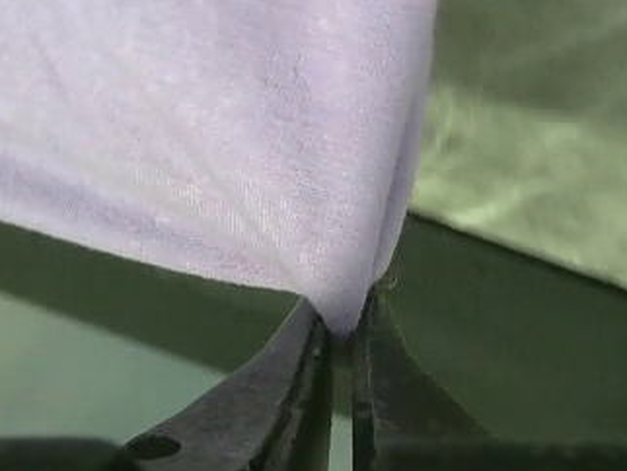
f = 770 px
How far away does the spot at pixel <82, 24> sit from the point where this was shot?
The depth is 202 millimetres.

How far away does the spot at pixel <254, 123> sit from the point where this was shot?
The depth is 190 millimetres.

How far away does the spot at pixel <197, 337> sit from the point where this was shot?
The depth is 297 millimetres.

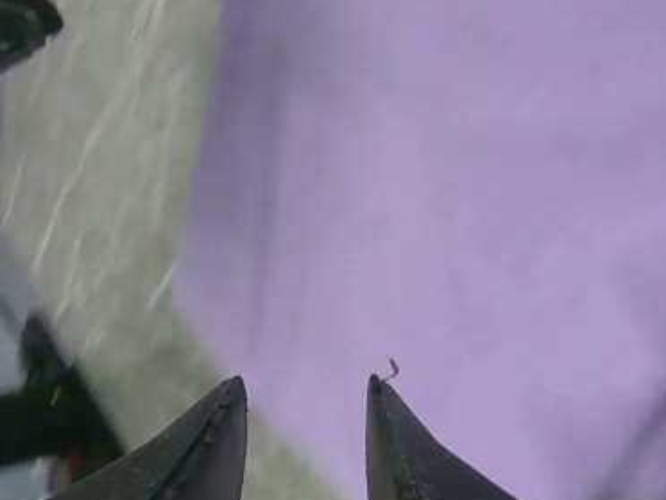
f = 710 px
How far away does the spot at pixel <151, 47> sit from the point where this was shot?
The depth is 425 millimetres.

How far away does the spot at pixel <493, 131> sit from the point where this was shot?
The depth is 246 millimetres.

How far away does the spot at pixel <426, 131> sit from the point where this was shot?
The depth is 268 millimetres.

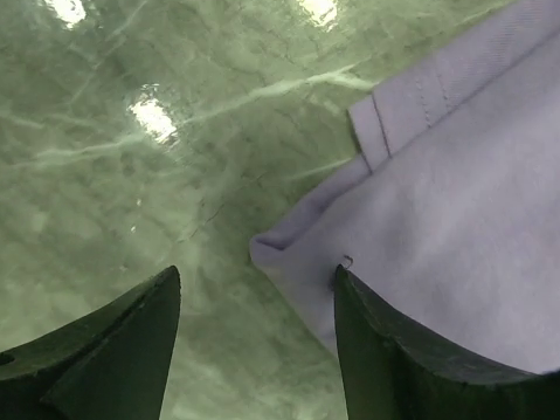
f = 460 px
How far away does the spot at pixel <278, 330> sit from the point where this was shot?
The depth is 178 millimetres.

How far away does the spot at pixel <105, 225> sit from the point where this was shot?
The depth is 165 millimetres.

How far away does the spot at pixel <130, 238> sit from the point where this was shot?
The depth is 166 millimetres.

